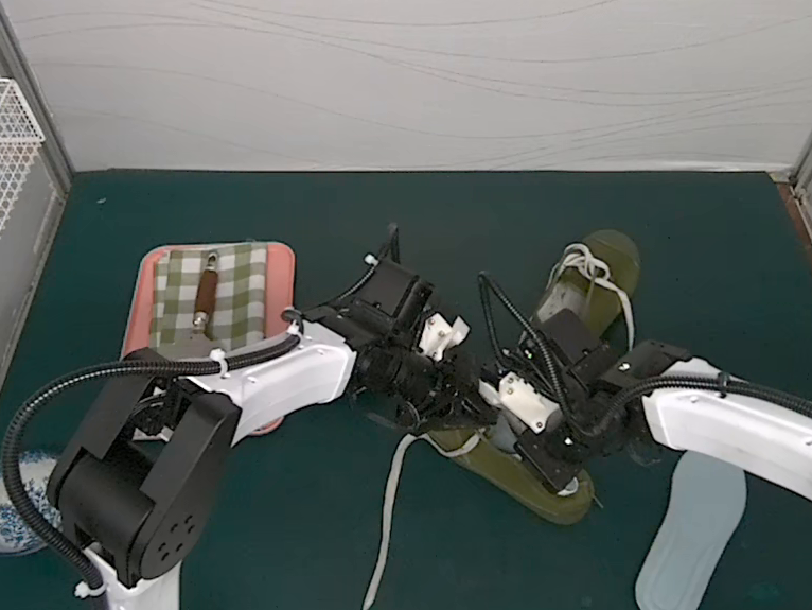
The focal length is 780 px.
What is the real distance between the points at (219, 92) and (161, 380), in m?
0.69
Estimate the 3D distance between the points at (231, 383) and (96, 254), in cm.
68.7
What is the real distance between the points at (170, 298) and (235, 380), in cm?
56.0
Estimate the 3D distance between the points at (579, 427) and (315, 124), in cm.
65.8
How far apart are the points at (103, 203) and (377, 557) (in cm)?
69.2
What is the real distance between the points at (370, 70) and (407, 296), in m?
0.46
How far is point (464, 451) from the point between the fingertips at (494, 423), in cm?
4.7
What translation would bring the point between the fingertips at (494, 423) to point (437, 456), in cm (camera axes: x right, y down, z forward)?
-6.4, 4.4, 2.8
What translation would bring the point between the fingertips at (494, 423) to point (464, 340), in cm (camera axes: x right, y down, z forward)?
-3.2, -9.3, 1.6
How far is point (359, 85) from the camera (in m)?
1.15
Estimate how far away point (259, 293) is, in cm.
107.5
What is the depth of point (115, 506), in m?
0.50
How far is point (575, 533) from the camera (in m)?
0.88
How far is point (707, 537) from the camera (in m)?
0.87
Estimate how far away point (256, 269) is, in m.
1.10
